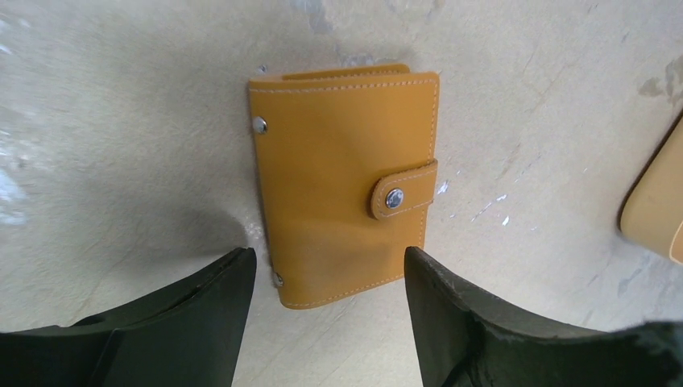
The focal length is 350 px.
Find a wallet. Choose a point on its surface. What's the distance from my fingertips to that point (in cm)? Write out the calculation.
Where the fingertips would meet: at (328, 255), depth ≈ 14.8 cm
Wallet: at (345, 120), depth ≈ 13.3 cm
Forward = object depth − fingertip depth = 13.3 − 14.8 = -1.5 cm
Right of the fingertips ≈ 0.7 cm
Down from the fingertips ≈ -5.4 cm
Total distance = √(forward² + right² + down²) = √((-1.5)² + 0.7² + (-5.4)²) = 5.6 cm
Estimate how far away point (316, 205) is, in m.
0.143
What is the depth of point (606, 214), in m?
0.302
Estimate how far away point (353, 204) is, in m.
0.150
